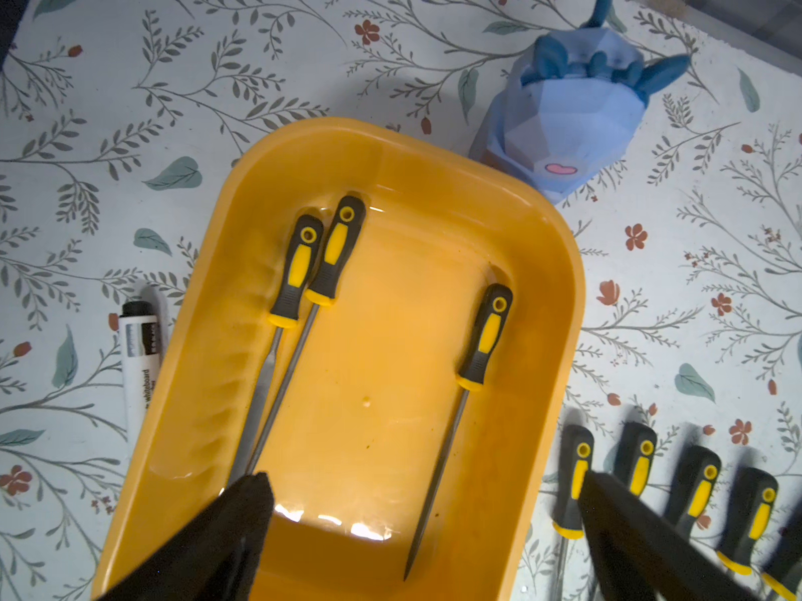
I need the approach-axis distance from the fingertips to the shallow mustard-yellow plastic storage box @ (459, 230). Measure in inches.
5.5 inches
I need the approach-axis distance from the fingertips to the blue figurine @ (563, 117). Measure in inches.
3.1 inches
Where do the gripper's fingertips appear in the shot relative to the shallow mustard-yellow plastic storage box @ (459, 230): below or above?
below
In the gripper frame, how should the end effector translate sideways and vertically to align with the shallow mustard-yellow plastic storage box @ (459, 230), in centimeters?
2.4 centimeters right / 3.0 centimeters up
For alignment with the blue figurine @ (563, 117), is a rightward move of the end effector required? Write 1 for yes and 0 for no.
1
